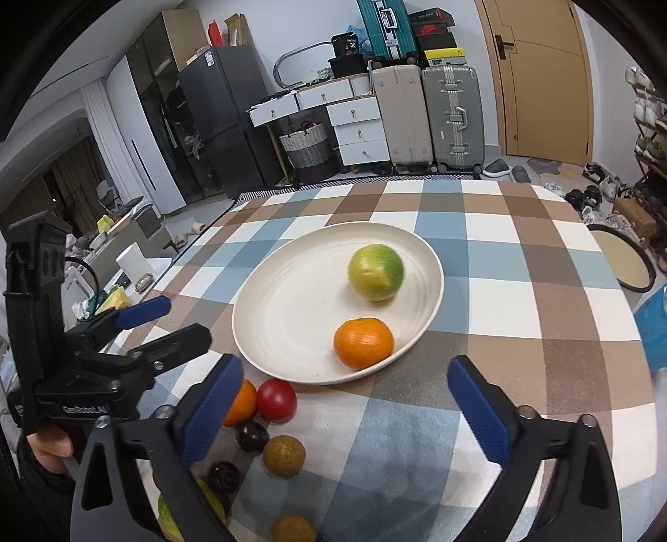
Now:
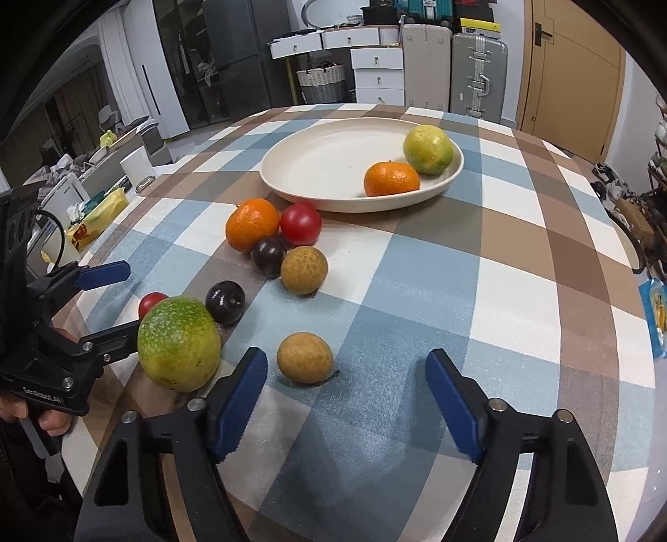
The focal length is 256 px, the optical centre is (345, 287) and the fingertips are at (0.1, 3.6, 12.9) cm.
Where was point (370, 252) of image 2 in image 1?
[346, 424]
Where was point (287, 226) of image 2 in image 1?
[263, 405]
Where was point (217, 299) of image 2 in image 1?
[217, 475]
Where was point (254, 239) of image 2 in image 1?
[236, 422]
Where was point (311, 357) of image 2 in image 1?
[294, 540]
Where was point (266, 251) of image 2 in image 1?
[248, 436]
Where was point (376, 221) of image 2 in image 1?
[352, 383]
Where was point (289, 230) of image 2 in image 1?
[267, 410]
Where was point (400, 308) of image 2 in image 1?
[378, 481]
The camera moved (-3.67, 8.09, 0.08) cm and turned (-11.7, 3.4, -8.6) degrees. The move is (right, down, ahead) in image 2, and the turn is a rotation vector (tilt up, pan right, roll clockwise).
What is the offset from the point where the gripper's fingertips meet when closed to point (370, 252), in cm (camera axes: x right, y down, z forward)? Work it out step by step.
Match in image 1: (346, 424)
Lens distortion: too large to triangulate
Estimated depth: about 16.9 cm
Right of the camera = (x - centre x) * depth / focal length = (370 - 345) * 16.9 / 256 = 1.7 cm
Down from the camera = (y - centre y) * depth / focal length = (252 - 287) * 16.9 / 256 = -2.3 cm
From the fingertips = (right, down, depth) - fingertips = (1.7, -2.3, 16.9) - (0.1, 3.6, 12.9) = (1.6, -5.9, 4.0) cm
Between the fingers? no
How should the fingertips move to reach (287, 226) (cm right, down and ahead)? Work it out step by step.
Match in image 1: (263, 405)
Lens distortion: too large to triangulate
Estimated depth: about 16.1 cm
Right of the camera: about -3.8 cm
Down from the camera: about -4.0 cm
From the fingertips = (right, down, depth) - fingertips = (-3.8, -4.0, 16.1) - (0.1, 3.6, 12.9) = (-3.9, -7.6, 3.2) cm
Between the fingers? no
